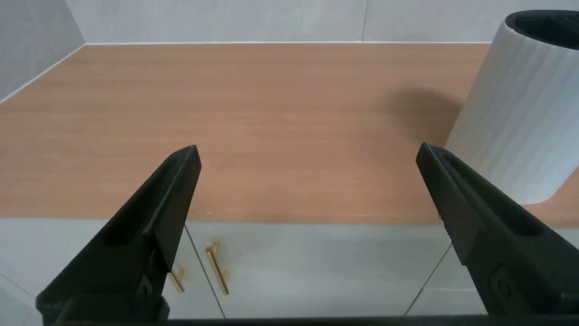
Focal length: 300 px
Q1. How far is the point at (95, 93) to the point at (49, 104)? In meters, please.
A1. 0.085 m

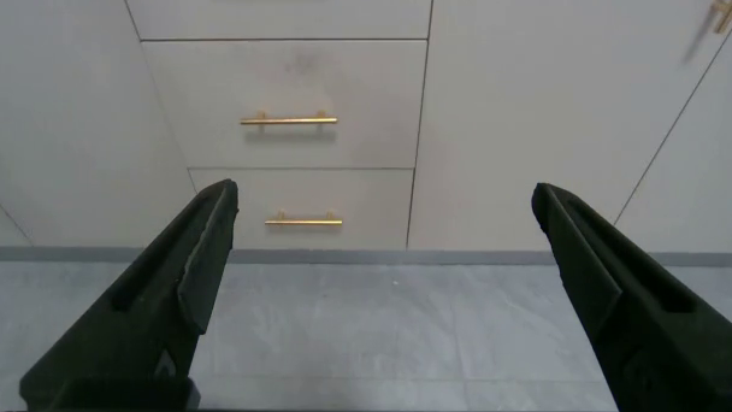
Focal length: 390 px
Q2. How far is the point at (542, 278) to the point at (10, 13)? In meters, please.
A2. 1.034 m

